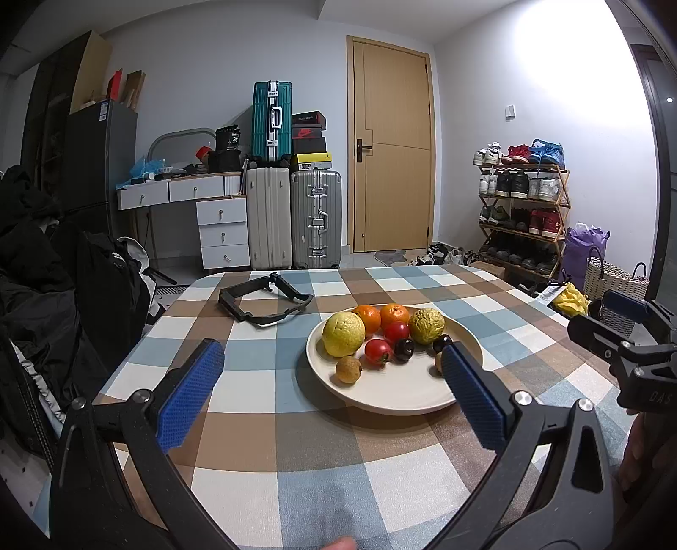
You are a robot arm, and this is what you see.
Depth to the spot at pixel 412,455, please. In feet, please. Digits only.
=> 0.5
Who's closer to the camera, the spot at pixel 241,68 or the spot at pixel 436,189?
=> spot at pixel 241,68
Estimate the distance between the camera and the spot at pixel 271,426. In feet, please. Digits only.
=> 0.6
